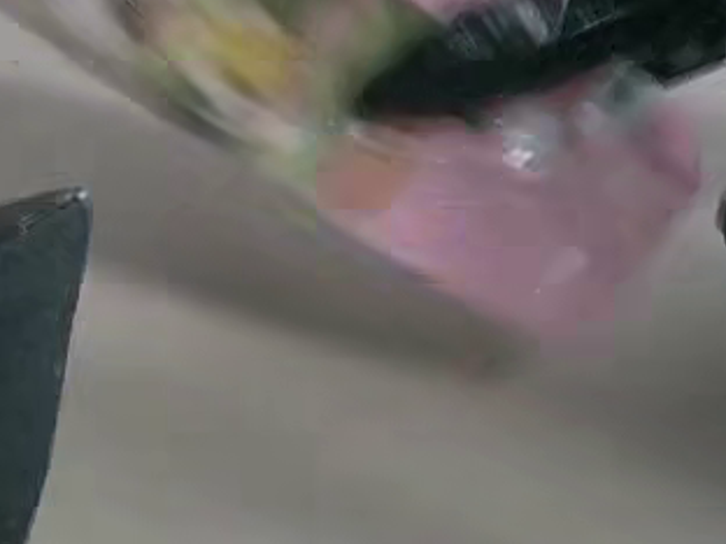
Which is nearer in depth, the point at (259, 101) or the point at (33, 305)? the point at (33, 305)
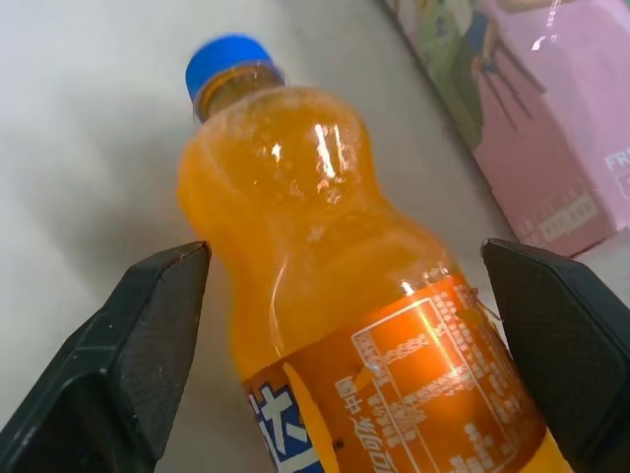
Which is nearer in depth, the point at (345, 248) or the point at (498, 214)? the point at (345, 248)
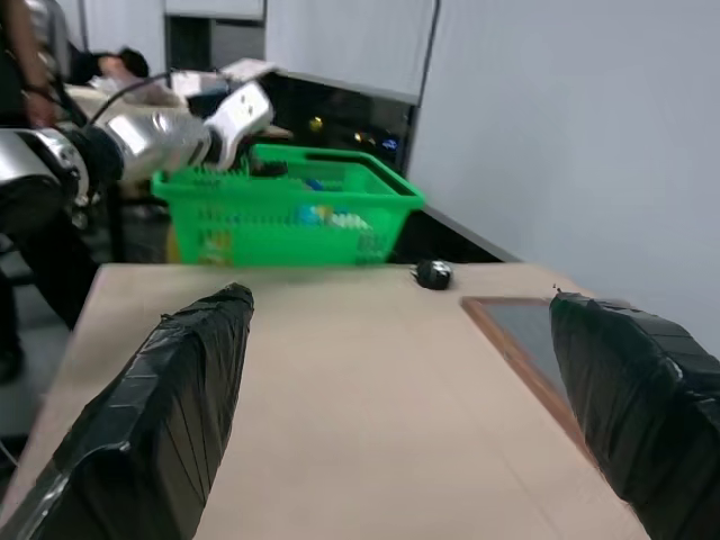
Which is nearer in depth, the point at (209, 343) or the point at (390, 223)? the point at (209, 343)
